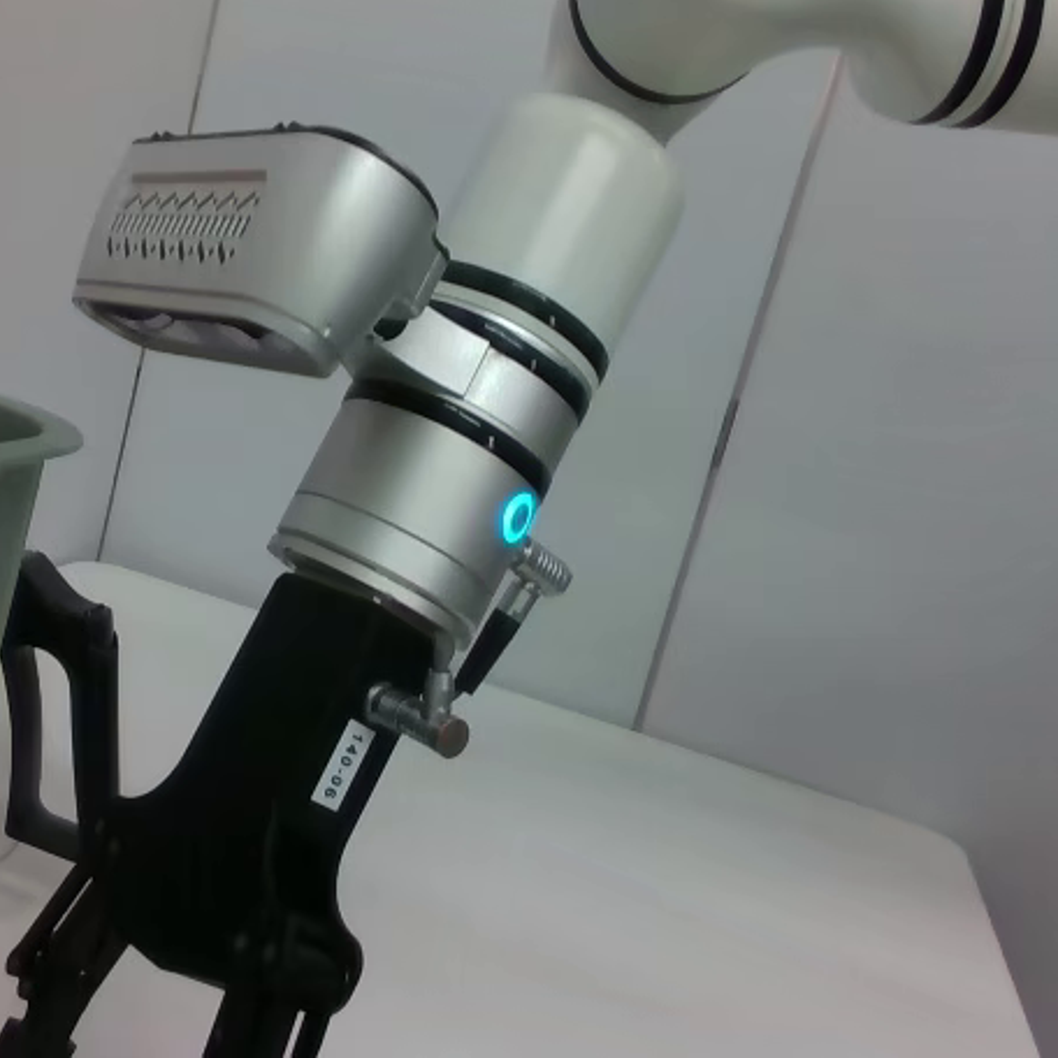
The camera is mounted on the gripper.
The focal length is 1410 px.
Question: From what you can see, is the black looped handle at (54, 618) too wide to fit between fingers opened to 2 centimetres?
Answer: Yep.

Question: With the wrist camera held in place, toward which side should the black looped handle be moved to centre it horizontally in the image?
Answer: Right.

